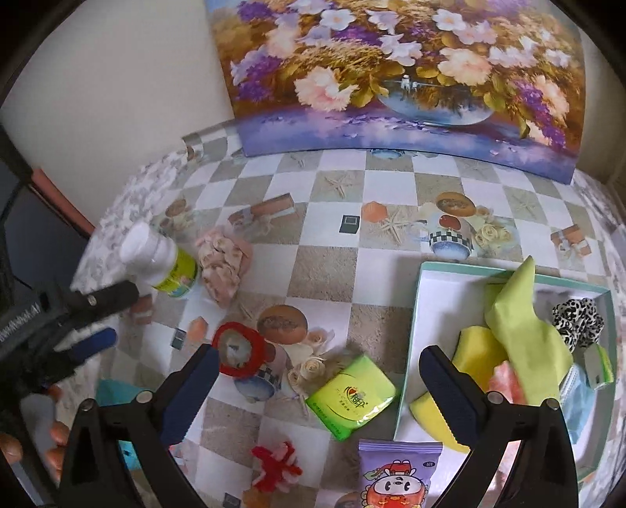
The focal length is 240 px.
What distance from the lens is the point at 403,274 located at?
224 millimetres

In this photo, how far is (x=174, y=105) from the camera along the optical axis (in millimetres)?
363

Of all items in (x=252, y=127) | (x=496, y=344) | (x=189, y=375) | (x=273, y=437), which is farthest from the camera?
(x=252, y=127)

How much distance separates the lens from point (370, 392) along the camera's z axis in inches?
6.45

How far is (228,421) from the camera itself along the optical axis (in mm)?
194

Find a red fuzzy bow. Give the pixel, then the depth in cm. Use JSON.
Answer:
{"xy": [276, 465], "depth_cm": 15.0}

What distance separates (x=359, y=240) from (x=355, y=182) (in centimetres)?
9.0

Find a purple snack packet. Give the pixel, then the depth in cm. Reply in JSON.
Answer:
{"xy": [395, 473], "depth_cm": 11.4}

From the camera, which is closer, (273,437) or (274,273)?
(273,437)

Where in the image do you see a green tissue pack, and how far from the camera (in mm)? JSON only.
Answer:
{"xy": [350, 395], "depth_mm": 166}

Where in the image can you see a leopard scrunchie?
(579,319)

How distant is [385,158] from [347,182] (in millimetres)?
74

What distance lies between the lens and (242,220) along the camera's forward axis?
0.982 ft

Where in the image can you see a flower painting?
[399, 74]

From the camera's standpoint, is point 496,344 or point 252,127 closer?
point 496,344

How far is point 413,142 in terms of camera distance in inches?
11.20

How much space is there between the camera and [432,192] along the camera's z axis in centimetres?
25.8

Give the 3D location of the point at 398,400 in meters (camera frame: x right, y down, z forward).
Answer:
(0.069, 0.107, 0.176)

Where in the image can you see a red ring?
(239,350)

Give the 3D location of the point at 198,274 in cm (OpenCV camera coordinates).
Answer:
(-14.2, 0.0, 26.1)

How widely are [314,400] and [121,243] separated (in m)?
0.47

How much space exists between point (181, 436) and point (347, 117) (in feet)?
1.21

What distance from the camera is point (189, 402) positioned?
0.07m
